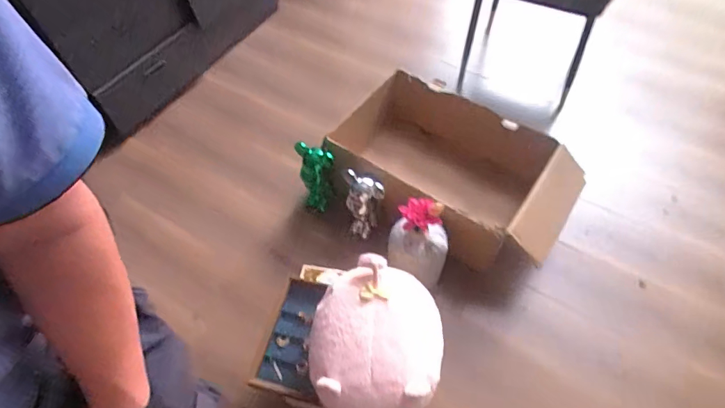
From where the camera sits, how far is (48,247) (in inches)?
11.89

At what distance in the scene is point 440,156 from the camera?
5.023ft

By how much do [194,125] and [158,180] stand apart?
245 millimetres

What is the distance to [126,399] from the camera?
36.9 cm

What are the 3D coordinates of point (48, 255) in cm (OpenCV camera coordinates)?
(-21.9, 3.6, 30.4)

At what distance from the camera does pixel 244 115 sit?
1.625 m

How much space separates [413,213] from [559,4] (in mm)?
917

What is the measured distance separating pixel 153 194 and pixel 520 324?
127.9 centimetres

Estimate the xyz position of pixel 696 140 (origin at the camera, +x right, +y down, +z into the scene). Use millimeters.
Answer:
(1220, -232, 1591)

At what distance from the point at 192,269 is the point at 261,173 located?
41.2 cm

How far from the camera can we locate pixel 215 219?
1523 mm

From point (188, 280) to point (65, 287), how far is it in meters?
1.172

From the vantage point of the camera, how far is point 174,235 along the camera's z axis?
4.864 feet

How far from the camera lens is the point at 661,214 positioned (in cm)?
145.8

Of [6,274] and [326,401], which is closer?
[6,274]

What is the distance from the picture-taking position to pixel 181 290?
4.594 feet

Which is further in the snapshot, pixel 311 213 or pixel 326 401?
pixel 311 213

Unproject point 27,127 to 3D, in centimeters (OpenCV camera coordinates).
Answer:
(-19.4, -4.4, 25.3)

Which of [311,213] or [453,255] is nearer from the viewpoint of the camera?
[453,255]

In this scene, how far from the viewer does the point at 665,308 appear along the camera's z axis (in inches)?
50.90

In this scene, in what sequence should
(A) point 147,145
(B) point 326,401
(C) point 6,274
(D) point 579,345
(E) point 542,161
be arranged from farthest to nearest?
(A) point 147,145 > (E) point 542,161 > (D) point 579,345 > (B) point 326,401 > (C) point 6,274

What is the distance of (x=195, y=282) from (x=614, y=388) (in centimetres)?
127.6

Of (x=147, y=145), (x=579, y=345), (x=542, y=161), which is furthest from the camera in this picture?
(x=147, y=145)
